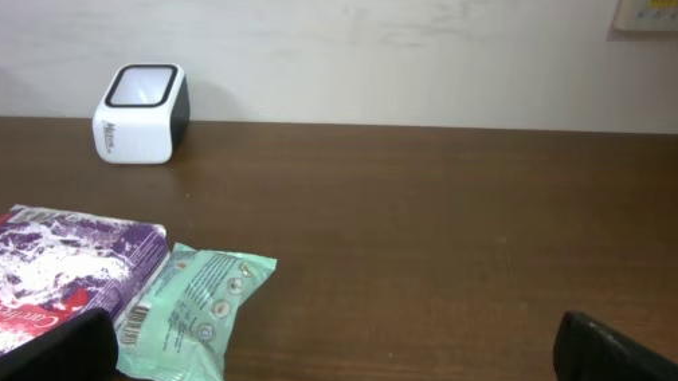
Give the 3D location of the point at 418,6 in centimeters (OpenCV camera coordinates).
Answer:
(9.9, -23.0, 53.4)

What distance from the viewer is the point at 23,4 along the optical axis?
55.0 cm

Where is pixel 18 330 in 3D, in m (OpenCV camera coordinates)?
(-0.178, 0.078, 0.240)

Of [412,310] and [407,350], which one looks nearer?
[407,350]

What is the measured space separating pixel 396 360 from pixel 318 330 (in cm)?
5.8

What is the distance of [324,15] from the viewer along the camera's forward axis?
0.545m

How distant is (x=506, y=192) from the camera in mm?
478

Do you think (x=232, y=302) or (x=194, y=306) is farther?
(x=232, y=302)

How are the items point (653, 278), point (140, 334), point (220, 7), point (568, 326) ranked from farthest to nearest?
point (220, 7)
point (653, 278)
point (140, 334)
point (568, 326)

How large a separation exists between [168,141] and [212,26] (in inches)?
6.73

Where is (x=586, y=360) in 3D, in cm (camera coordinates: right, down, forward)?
(4.8, 3.3, 8.5)

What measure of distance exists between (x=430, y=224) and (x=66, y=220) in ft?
1.011

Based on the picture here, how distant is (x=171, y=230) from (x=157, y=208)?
44mm

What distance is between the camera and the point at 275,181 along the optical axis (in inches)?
19.28

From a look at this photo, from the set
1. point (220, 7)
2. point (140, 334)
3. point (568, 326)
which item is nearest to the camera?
point (568, 326)

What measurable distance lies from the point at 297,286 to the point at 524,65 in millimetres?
427

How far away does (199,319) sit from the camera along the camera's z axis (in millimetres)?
277

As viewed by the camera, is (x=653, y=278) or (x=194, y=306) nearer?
(x=194, y=306)

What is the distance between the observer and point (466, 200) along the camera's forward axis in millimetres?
461

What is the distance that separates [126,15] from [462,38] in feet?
1.434

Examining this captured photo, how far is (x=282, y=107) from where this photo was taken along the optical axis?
0.614m

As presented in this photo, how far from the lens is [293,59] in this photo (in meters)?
0.576

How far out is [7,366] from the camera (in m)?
0.067
